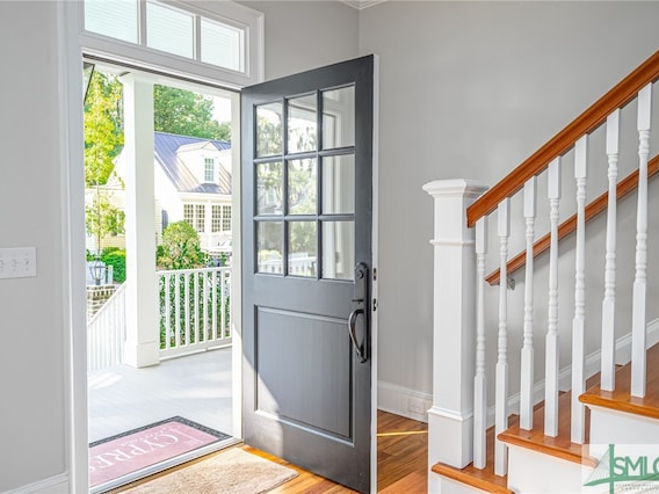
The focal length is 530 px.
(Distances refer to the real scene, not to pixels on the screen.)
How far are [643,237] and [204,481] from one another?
2.26m

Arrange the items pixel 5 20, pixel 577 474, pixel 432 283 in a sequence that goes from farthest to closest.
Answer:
pixel 432 283 → pixel 5 20 → pixel 577 474

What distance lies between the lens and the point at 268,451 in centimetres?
297

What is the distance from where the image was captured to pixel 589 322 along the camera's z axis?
9.10 ft

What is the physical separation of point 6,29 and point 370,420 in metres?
2.25

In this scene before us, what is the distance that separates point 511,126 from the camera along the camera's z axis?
3.06 m

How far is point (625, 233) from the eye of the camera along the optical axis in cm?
264

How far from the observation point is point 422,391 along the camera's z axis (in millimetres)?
3506

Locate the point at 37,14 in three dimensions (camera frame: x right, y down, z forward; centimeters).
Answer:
(-119, -95, 218)

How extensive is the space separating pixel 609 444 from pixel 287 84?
2132mm

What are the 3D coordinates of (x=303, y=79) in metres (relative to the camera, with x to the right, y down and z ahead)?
(-0.13, -0.85, 2.70)

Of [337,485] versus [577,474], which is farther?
[337,485]

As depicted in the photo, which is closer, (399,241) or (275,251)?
(275,251)

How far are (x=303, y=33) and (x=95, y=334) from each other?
3.51 metres

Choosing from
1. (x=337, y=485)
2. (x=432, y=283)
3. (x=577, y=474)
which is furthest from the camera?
(x=432, y=283)

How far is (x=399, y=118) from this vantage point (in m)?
3.57

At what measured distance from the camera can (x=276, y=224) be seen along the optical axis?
289 cm

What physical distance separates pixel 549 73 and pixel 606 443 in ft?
6.58

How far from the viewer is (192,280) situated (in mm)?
5566

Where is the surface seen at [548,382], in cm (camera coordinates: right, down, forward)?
(77, 47, 187)

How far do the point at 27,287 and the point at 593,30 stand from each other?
297 centimetres

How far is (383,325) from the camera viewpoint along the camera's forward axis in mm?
3717

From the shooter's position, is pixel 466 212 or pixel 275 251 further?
pixel 275 251
